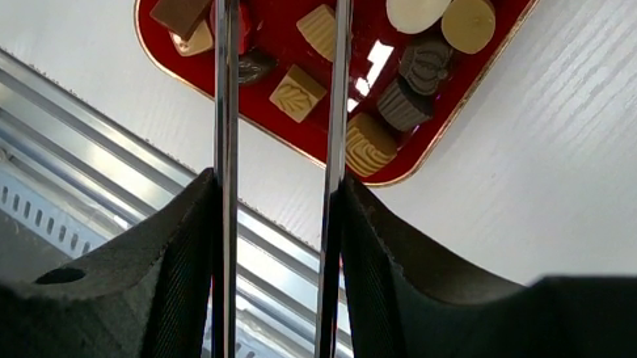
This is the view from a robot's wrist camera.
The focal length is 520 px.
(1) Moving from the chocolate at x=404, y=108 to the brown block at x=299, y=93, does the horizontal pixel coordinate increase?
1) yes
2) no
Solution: 2) no
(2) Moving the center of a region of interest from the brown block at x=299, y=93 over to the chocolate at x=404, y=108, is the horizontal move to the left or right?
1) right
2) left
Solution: 1) right
